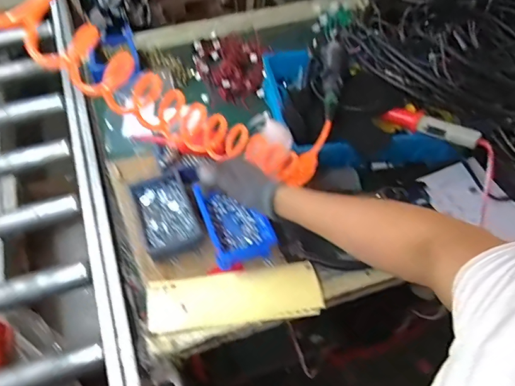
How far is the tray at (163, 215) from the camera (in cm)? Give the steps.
Edge pixels: (152, 178), (178, 254)
True size across the line of sight ≈ 13.9 cm
Size in pixels = √((178 − 152)² + (254 − 178)²) = 80 px
Focal length ≈ 410 px
Distance from the camera = focal length × true size / size in pixels = 410 × 13.9 / 80 = 71.2 cm
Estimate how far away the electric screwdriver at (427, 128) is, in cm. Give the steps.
Edge pixels: (385, 113), (479, 142)
True size across the line of sight ≈ 17.2 cm
Size in pixels = √((479 − 385)² + (142 − 113)²) = 98 px
Distance from the camera = focal length × true size / size in pixels = 410 × 17.2 / 98 = 72.0 cm
